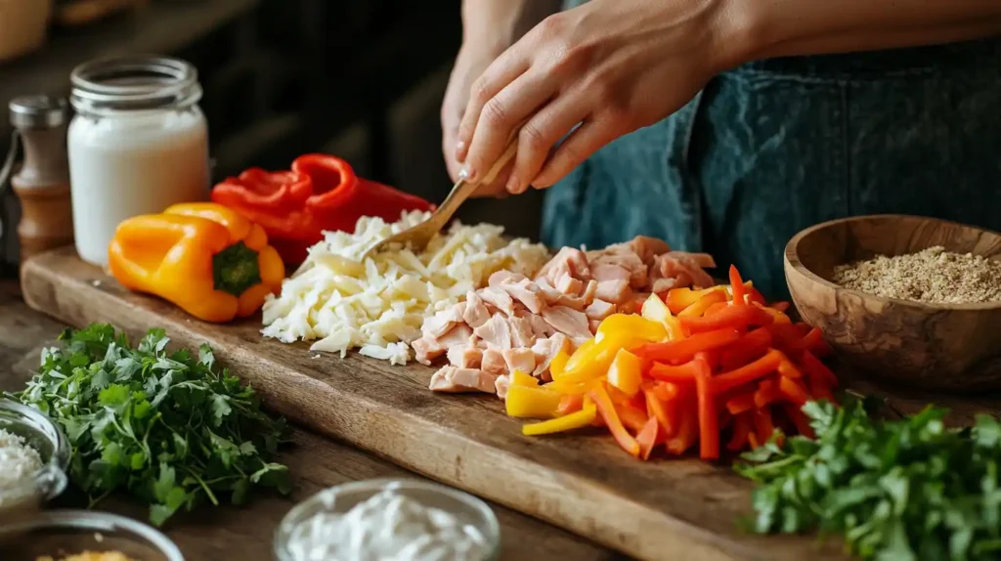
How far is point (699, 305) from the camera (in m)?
1.306
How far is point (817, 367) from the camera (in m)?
1.271
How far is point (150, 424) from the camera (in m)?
1.254
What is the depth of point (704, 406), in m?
1.236
